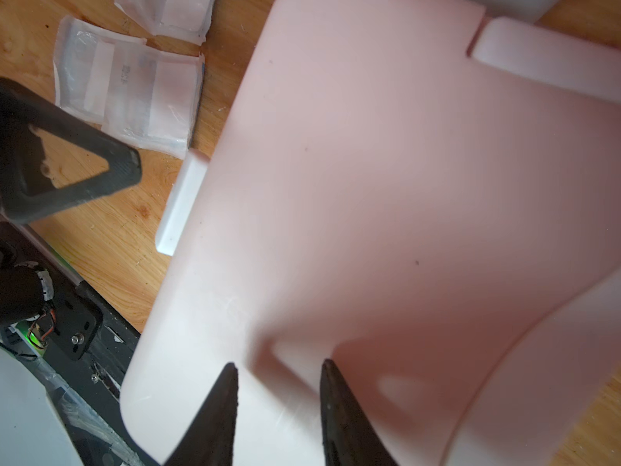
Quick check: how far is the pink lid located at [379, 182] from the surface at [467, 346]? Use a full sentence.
The distance separating the pink lid located at [379, 182] and the surface at [467, 346] is roughly 5.8 centimeters.
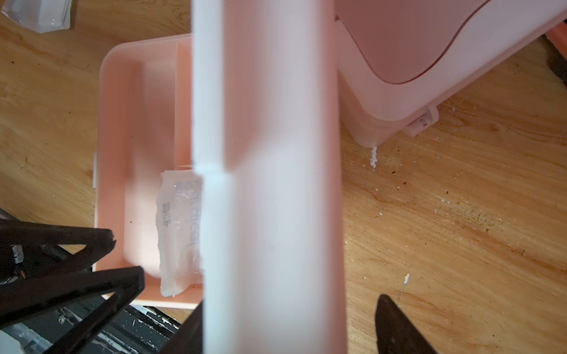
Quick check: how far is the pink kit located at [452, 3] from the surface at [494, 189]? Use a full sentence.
The distance separating the pink kit located at [452, 3] and the surface at [494, 189] is roughly 21.3 centimeters.
